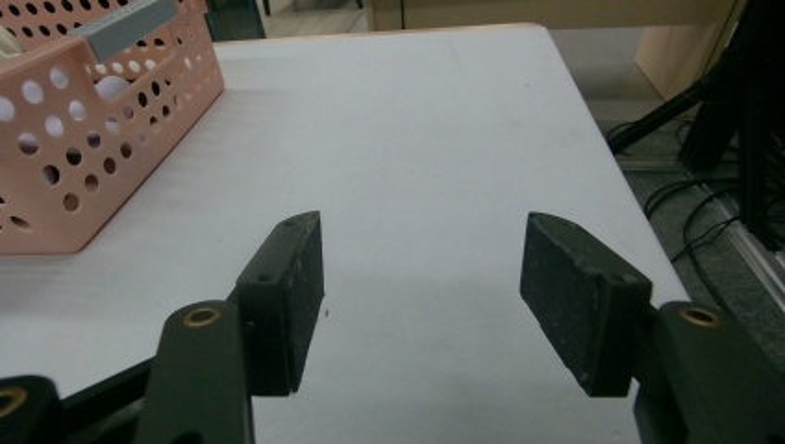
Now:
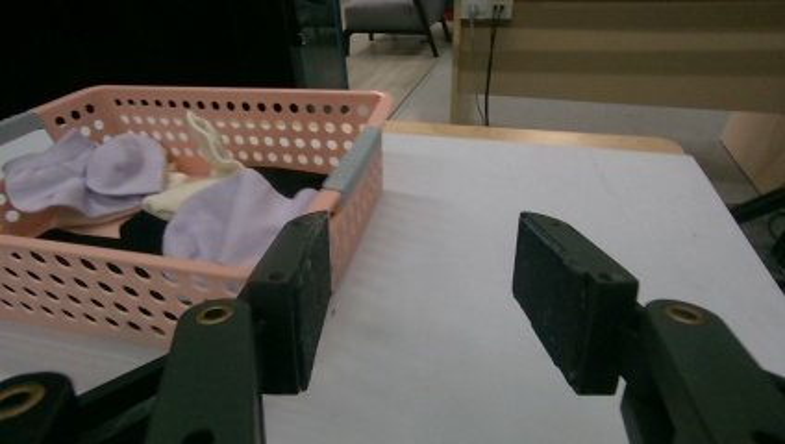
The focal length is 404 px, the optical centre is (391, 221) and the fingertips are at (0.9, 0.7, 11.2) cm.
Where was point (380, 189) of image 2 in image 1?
[220, 87]
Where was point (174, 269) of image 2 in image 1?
out of view
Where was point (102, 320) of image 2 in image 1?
out of view
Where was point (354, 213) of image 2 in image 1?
[164, 97]
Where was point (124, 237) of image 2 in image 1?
out of view
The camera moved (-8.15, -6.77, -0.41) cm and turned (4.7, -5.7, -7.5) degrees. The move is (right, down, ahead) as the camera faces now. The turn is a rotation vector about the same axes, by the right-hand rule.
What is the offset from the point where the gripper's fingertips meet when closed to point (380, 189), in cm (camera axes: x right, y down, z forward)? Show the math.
Match in image 1: (220, 87)
Lens distortion: small
With the camera's turn undone = (220, 87) rotated by (-4.7, 5.7, 7.5) degrees = (285, 109)
Shift in x = 285 - 380 = -95 px
Pixels from centre = 285 - 391 = -106 px
Depth = (focal length * move right - pixels from centre * move ahead) / shift = (404 * (-8.15) - (-106) * (-0.41)) / (-95) = (-3292.6 - 43.46) / (-95) = -3336.06 / (-95) = 35.1 cm
Right of the camera = (x - centre x) * depth / focal length = (380 - 391) * 35.1 / 404 = -1.0 cm
Down from the camera = (y - centre y) * depth / focal length = (189 - 221) * 35.1 / 404 = -2.8 cm
Offset = (right, down, depth) - fingertips = (-1.0, -2.8, 35.1) - (0.9, 0.7, 11.2) = (-1.9, -3.5, 23.9) cm
Is that point where the fingertips would close? no
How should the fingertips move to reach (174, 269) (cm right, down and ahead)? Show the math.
Match in image 1: out of view, so can't triangulate
Depth ≈ 16.6 cm
Right of the camera = (x - centre x) * depth / focal length = (174 - 391) * 16.6 / 404 = -8.9 cm
Down from the camera = (y - centre y) * depth / focal length = (269 - 221) * 16.6 / 404 = 2.0 cm
Offset = (right, down, depth) - fingertips = (-8.9, 2.0, 16.6) - (0.9, 0.7, 11.2) = (-9.8, 1.3, 5.4) cm
Is that point where the fingertips would close? no
